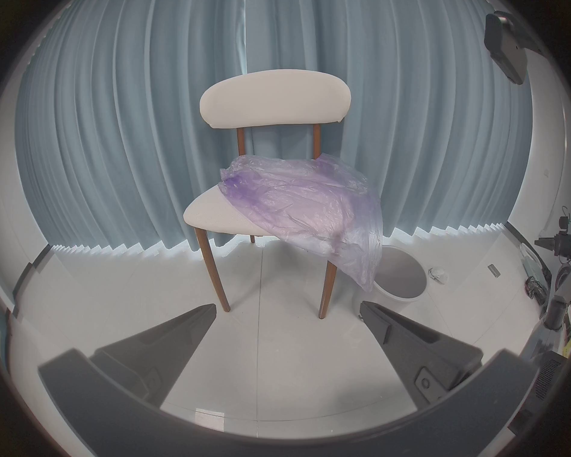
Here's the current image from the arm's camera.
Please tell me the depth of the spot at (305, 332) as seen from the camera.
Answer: 49.1 cm.
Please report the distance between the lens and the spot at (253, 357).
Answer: 41.8 cm.
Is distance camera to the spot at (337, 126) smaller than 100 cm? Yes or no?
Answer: Yes.
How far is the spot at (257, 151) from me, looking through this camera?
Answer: 61.4 cm.
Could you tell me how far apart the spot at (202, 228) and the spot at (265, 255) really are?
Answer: 52.0 cm.
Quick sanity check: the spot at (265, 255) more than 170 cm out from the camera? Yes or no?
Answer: No.
